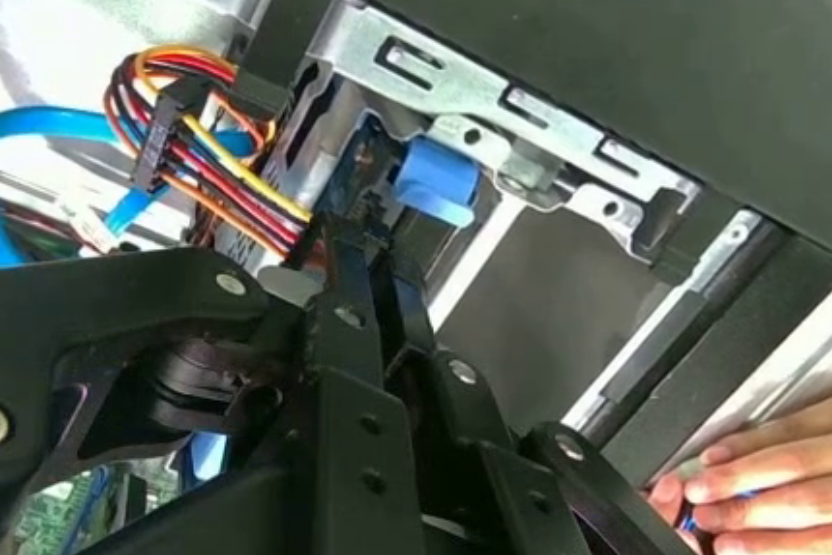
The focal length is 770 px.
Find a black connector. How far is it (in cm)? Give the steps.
Location: (186, 95)
Edges: (139, 185), (193, 76)
Size in pixels = √((193 − 139)² + (185 − 76)²) = 122 px
Actual size ≈ 2.5 cm
Depth = focal length × actual size / size in pixels = 770 × 2.5 / 122 = 15.8 cm
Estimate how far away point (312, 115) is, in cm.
19.4
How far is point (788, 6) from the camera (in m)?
0.127
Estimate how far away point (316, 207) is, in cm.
16.8
